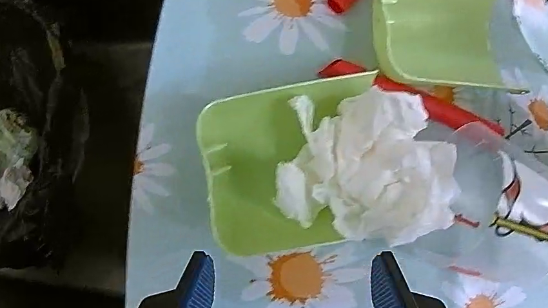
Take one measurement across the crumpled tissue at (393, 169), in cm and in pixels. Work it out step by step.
Real span ≈ 6.8 cm
Edges: (300, 150), (456, 182)
Span in pixels = √((456 - 300)² + (182 - 150)²) = 159 px
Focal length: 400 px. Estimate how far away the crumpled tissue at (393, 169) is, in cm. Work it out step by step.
Distance = focal length · real span / span in pixels = 400 · 6.8 / 159 = 17.1 cm
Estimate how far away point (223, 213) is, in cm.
16.1
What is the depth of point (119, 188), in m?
0.366
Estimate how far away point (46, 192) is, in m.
0.233
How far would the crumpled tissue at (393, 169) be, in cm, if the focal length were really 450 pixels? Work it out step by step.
Distance = focal length · real span / span in pixels = 450 · 6.8 / 159 = 19.2 cm
